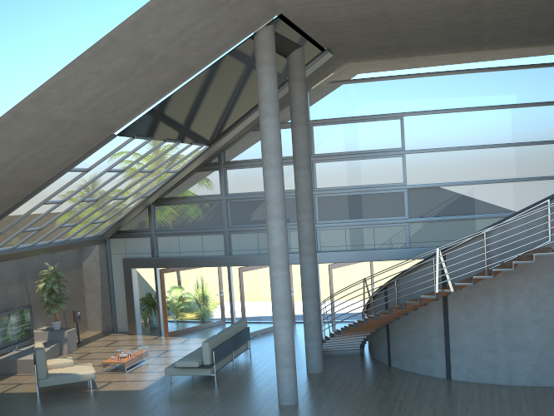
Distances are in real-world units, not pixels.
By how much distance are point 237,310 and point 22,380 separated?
8948 mm

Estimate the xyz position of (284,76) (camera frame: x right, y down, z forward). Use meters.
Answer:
(0.16, -2.97, 16.99)

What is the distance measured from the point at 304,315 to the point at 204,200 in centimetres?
610

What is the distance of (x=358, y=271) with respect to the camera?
66.6 ft

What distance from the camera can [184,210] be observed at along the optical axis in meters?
21.1

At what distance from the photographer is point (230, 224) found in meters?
20.5

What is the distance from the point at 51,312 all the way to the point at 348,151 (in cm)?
897

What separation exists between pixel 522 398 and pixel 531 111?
27.7 feet

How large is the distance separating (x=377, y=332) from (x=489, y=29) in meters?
7.02

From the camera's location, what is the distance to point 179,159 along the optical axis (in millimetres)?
18583

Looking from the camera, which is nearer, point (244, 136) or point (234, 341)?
point (234, 341)

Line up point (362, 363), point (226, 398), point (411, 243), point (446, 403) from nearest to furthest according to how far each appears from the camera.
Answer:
point (446, 403)
point (226, 398)
point (362, 363)
point (411, 243)

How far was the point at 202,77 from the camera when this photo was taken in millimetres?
13958

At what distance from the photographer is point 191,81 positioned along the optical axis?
13.8 meters

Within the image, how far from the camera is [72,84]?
11.2m

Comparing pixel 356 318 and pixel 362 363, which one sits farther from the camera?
pixel 356 318

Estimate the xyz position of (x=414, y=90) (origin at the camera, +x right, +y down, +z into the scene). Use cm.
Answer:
(353, -301, 1907)

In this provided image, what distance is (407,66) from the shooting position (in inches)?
804

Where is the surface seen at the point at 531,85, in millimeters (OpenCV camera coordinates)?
(6413, -3089, 18707)

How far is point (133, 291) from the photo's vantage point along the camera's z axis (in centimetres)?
2165

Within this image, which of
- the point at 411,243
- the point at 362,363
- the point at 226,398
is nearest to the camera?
the point at 226,398

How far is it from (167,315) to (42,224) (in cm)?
531

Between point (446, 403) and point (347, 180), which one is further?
point (347, 180)
